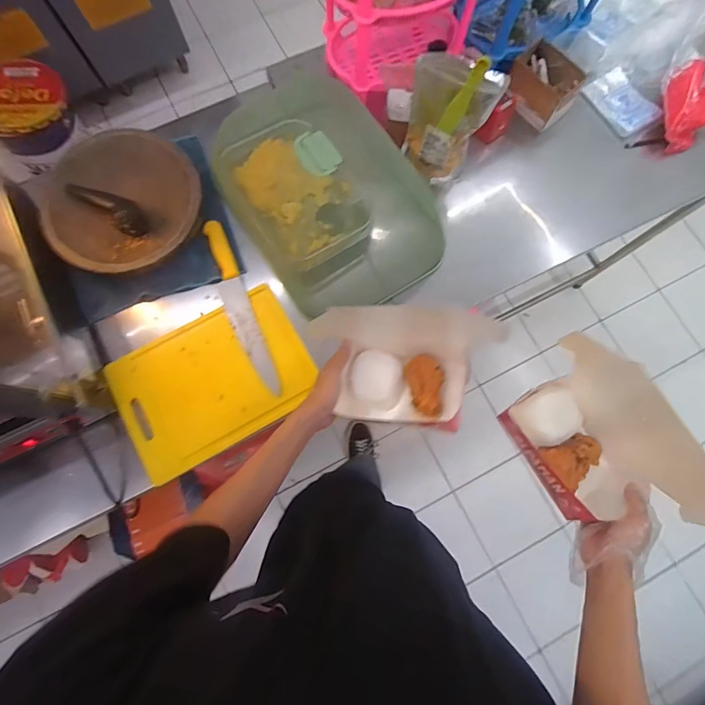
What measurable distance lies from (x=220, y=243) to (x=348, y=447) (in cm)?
97.6

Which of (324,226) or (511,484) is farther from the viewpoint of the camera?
(511,484)

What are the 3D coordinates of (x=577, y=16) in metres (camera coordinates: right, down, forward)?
(0.500, -0.747, 0.892)

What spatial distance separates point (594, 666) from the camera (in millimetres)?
459

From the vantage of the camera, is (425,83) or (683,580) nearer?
(425,83)

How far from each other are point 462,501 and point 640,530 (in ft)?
3.568

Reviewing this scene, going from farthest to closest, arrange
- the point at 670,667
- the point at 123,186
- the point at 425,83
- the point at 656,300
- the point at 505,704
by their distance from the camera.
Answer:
1. the point at 656,300
2. the point at 670,667
3. the point at 123,186
4. the point at 425,83
5. the point at 505,704

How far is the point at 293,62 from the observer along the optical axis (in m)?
0.971

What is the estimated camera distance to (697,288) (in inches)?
66.52

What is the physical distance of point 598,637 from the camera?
1.551ft

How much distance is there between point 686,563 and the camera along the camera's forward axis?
1462mm

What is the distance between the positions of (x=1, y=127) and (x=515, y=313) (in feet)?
6.618

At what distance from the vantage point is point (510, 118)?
84.1 cm

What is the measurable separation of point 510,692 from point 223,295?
721 mm

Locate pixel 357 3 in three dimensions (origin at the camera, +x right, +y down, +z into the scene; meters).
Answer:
(0.008, -0.580, 0.668)

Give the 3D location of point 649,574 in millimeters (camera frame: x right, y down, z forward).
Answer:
(1100, 822, 1486)

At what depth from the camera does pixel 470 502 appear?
5.028ft

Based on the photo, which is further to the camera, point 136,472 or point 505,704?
point 136,472

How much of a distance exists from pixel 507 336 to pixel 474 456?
51.7 cm

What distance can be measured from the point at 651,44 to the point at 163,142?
3.482ft

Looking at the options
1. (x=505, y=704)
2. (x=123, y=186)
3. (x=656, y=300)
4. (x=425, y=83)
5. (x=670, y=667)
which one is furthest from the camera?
(x=656, y=300)

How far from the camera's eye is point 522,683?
16.26 inches

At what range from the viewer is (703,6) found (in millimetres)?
893
